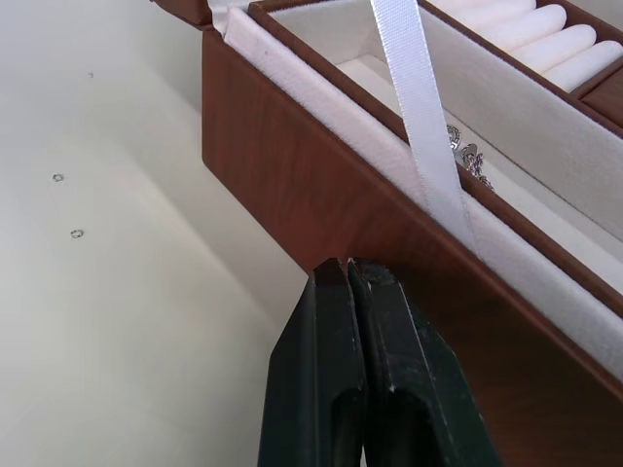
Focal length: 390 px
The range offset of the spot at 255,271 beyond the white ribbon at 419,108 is five centimetres.
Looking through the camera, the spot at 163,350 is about ten centimetres away.
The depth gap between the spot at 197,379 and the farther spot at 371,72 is five centimetres.
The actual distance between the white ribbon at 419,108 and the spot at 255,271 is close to seven centimetres.
